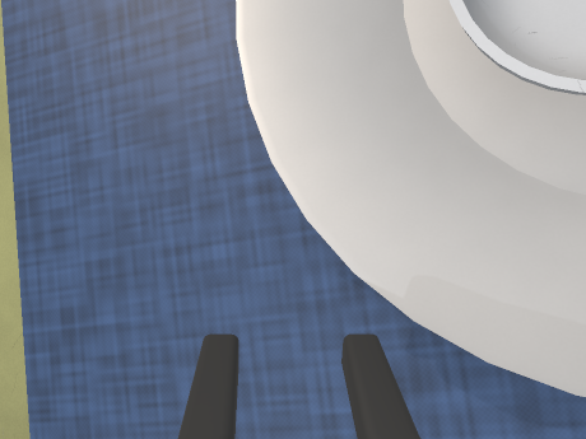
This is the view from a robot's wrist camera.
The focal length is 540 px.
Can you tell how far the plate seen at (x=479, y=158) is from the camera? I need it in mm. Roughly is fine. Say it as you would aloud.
one hundred sixty-six millimetres
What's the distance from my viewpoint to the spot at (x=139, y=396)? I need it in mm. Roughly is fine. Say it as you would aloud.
one hundred ninety-seven millimetres
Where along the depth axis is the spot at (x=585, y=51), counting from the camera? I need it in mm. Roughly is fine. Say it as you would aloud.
one hundred fifty-eight millimetres
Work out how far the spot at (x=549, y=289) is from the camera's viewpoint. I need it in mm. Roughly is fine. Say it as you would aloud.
one hundred fifty-one millimetres
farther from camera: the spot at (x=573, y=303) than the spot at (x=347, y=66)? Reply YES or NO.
NO
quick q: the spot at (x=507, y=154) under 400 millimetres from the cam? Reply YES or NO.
YES
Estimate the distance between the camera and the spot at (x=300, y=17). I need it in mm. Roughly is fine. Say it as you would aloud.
one hundred seventy-eight millimetres
